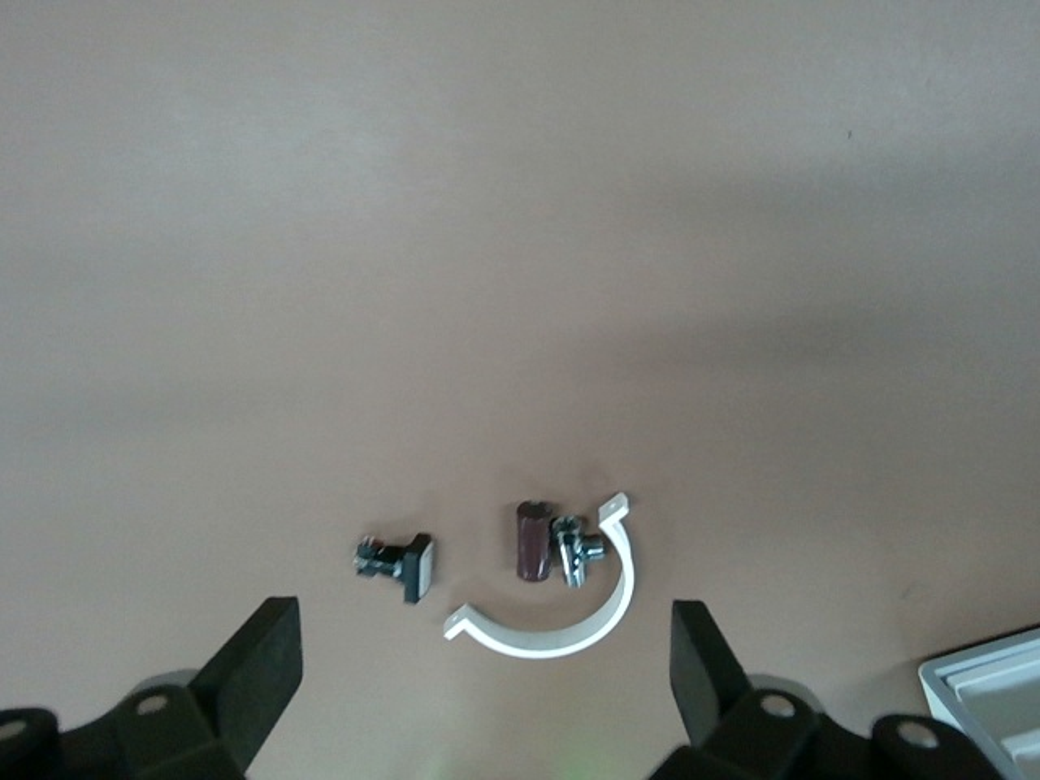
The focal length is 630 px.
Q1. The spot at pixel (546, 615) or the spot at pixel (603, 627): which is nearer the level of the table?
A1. the spot at pixel (546, 615)

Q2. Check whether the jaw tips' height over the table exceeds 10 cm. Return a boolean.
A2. true

